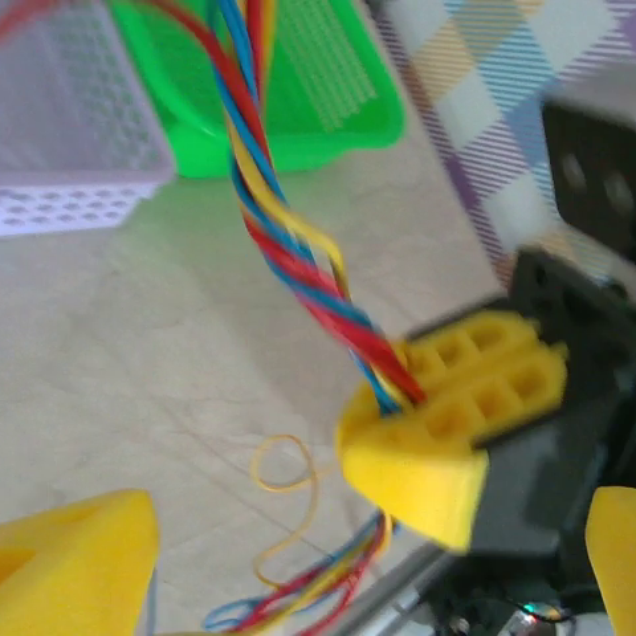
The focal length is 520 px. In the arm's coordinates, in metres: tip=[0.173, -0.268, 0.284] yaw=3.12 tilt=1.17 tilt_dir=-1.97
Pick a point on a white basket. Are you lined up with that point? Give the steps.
White basket: at (61, 146)
Where the gripper would land if it went straight down: (25, 608)
Offset right in the image: about -0.070 m (measured in the arm's xy plane; from this camera angle, the point appears right of the landing spot)
Offset up in the image: about 0.285 m
Image right, in the arm's axes = (cos(yaw), sin(yaw)) = (cos(3.12), sin(3.12)) = (-1.000, 0.022)
Image up, in the arm's axes = (-sin(yaw), cos(yaw)) = (-0.022, -1.000)
Move = offset right * image right + offset up * image up = -0.070 * (-1.000, 0.022) + 0.285 * (-0.022, -1.000) = (0.064, -0.287) m
New position = tip + move = (0.173, -0.268) + (0.064, -0.287) = (0.237, -0.555) m
Distance to move = sqrt(0.064^2 + (-0.287)^2) = 0.294 m
Lined up (within 0.02 m)? 0.294 >= 0.02, so no
